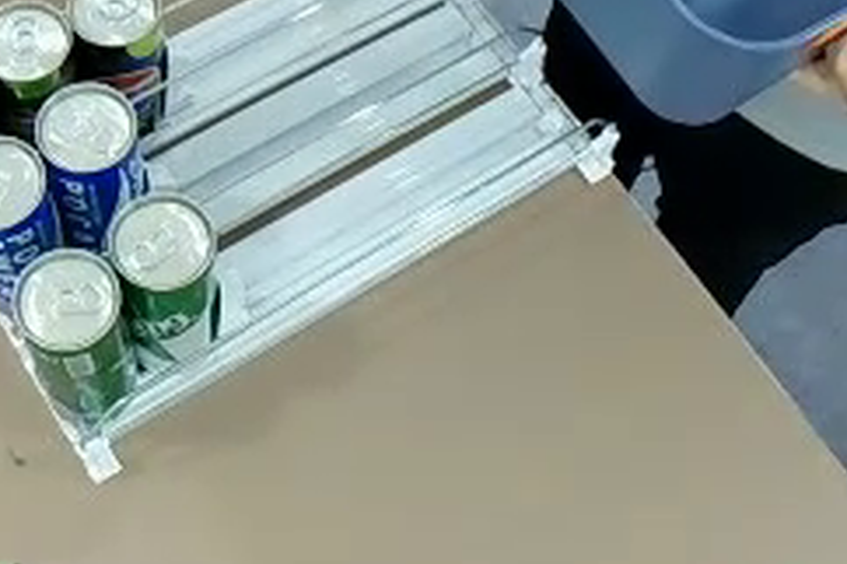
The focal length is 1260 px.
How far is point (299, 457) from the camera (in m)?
0.713
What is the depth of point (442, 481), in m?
0.713
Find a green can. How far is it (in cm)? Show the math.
Location: (64, 292)
Opposite edges: (30, 351), (120, 321)
Apparent size = sqrt((120 - 30)^2 + (351 - 321)^2) = 95 px
Physical size ≈ 4.5 cm
Distance from the camera = focal length * physical size / apparent size = 1260 * 4.5 / 95 = 59.7 cm
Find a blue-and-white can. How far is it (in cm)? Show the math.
Location: (89, 127)
Opposite edges: (50, 175), (139, 157)
Apparent size = sqrt((139 - 50)^2 + (175 - 157)^2) = 91 px
Physical size ≈ 4.6 cm
Distance from the camera = focal length * physical size / apparent size = 1260 * 4.6 / 91 = 63.7 cm
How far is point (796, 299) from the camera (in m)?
1.792
